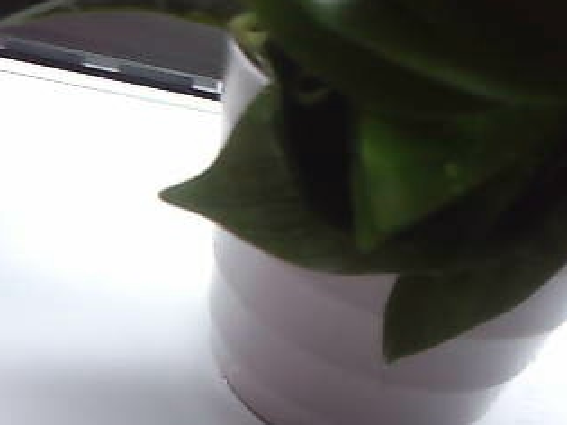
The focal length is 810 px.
How much distance separates the camera from pixel [182, 359]?
Options: 13 inches | 7 inches
13 inches
I'd like the distance from the camera to pixel [467, 348].
Options: 9 inches | 15 inches
9 inches
Camera-to-pixel [182, 103] range?
Options: 20 inches | 7 inches | 12 inches
20 inches
How far away does pixel [175, 83] sit from the point where this was shot?
Options: 10 inches | 44 inches | 20 inches | 4 inches
20 inches
How distant is pixel [175, 83] from pixel [62, 267]?
Options: 8 inches | 4 inches
8 inches
